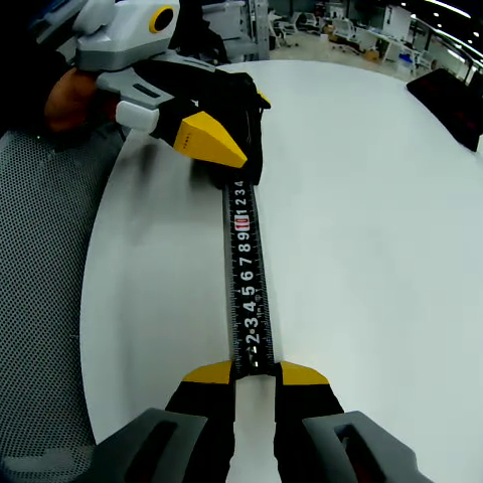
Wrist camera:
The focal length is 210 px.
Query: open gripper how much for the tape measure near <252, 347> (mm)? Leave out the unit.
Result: 21
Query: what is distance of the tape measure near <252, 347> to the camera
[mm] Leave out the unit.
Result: 110
